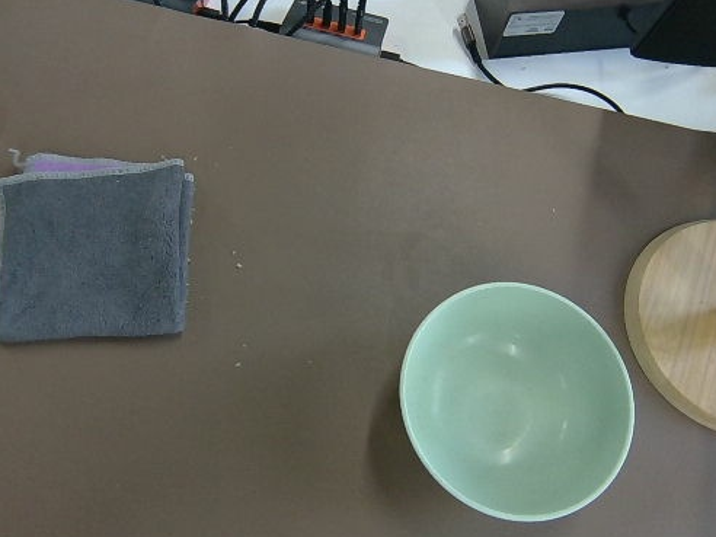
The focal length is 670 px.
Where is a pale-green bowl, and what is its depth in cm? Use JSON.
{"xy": [517, 390], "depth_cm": 42.7}
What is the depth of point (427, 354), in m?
0.40
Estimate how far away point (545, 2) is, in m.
0.59
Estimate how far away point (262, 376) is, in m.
0.43
